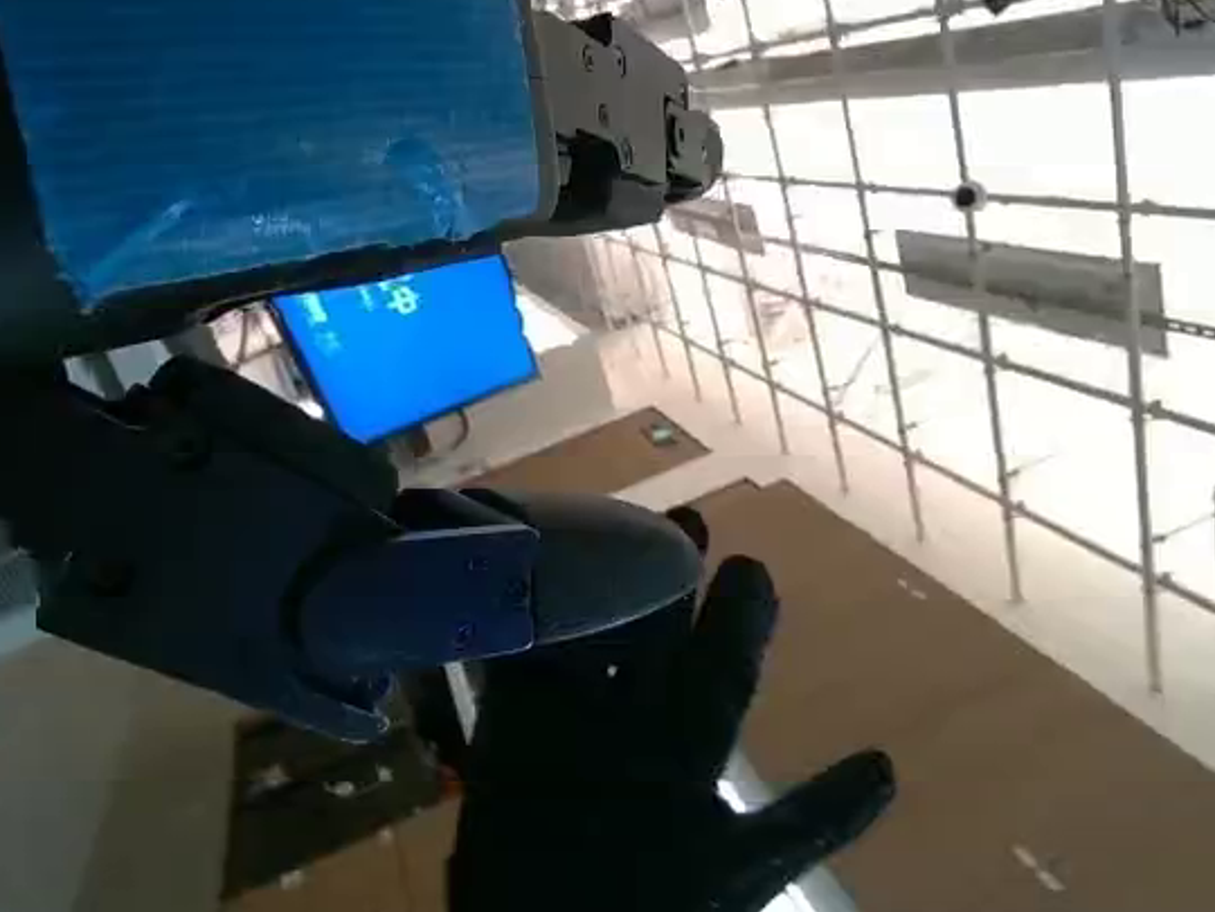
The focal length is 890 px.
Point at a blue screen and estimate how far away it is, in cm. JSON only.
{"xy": [403, 343], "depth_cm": 133.7}
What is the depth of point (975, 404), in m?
3.26
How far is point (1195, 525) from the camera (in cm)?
255.5
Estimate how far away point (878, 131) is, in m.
3.22
